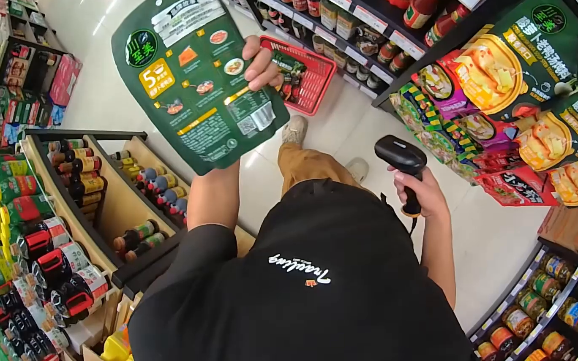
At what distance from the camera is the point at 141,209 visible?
94.1 cm

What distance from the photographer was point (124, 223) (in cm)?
85.5

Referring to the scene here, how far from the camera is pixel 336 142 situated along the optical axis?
1315 mm

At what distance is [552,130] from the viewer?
26.2 centimetres

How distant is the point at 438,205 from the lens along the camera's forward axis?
1.371ft

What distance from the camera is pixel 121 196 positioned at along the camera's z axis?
930 millimetres

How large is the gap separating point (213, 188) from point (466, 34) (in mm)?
501

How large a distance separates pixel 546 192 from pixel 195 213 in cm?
76.9

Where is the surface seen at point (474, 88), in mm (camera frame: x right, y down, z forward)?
(306, -150, 334)

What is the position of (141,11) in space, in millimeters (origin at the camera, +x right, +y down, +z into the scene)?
(-199, -203, 241)

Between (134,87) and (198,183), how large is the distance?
177 mm

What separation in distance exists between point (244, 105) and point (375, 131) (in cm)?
109.4

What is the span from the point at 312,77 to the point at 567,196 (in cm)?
118.8

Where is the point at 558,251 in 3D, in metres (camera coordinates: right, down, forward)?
(1.622, 0.517, 0.913)

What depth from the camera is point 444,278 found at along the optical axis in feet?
1.317

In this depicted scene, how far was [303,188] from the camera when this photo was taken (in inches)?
22.23

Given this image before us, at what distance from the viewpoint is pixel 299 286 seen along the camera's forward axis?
0.736 ft
